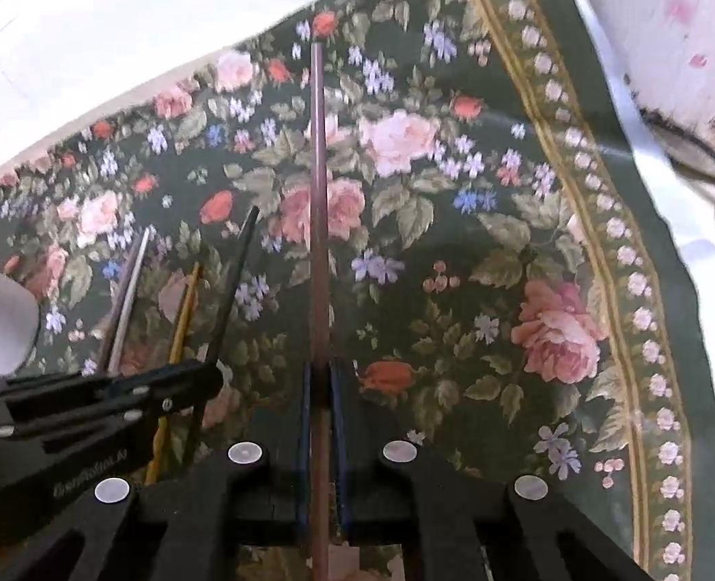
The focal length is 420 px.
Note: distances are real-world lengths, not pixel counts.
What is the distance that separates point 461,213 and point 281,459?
0.192 m

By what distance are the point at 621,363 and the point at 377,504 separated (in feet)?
0.566

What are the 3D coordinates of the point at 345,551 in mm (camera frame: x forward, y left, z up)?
(175, 3, -125)

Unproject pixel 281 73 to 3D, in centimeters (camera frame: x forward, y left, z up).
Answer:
(31.6, 6.1, 18.3)

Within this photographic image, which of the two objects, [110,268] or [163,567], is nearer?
[163,567]

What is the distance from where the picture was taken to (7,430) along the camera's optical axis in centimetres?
9.8

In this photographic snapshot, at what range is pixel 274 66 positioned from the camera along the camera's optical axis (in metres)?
0.315

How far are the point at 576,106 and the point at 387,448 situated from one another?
0.240 meters

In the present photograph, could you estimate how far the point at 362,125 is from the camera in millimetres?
287

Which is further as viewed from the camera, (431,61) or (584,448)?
(431,61)

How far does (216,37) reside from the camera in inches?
12.38

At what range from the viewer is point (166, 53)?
31.9 cm

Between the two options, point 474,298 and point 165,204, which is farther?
point 165,204

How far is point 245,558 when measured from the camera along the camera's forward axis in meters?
0.182

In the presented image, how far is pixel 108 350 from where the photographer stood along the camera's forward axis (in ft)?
0.840

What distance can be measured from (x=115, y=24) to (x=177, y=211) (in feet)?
0.643

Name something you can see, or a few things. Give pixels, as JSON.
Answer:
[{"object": "brown chopstick", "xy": [319, 252]}]

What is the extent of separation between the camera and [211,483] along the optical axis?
0.071m
